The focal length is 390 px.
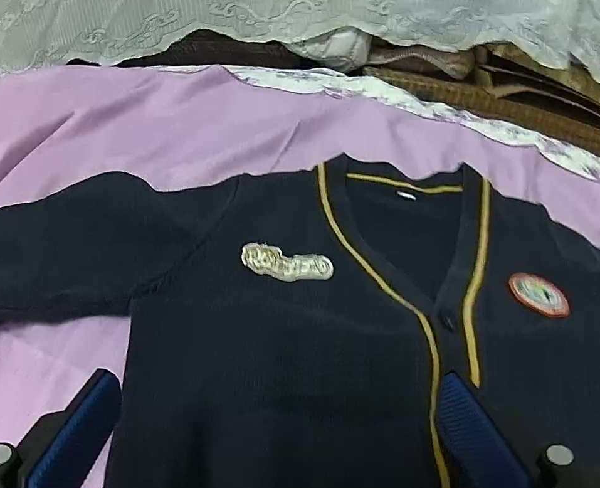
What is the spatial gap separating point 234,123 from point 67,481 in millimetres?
339

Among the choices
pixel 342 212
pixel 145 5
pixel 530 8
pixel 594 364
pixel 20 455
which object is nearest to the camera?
pixel 20 455

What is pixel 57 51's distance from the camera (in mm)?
495

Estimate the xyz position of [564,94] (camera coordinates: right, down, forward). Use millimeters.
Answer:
(420, -241, 469)

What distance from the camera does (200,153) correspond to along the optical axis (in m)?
0.328

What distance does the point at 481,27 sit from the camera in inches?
16.72

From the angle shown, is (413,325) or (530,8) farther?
(530,8)

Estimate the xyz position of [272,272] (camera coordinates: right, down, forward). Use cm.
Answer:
(-1.7, 1.7, 23.4)

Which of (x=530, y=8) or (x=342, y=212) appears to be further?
(x=530, y=8)

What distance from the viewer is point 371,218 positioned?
29.1 cm

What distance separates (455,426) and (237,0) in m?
0.565

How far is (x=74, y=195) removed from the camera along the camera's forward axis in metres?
0.252

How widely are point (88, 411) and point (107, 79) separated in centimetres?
46.1

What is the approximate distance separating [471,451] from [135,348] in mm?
162

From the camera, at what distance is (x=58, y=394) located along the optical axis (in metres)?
0.163

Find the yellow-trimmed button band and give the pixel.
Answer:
(431, 419)

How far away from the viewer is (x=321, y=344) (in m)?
0.188

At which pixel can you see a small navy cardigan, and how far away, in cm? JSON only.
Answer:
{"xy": [284, 388], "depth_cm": 17.1}

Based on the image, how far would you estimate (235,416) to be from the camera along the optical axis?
160 millimetres
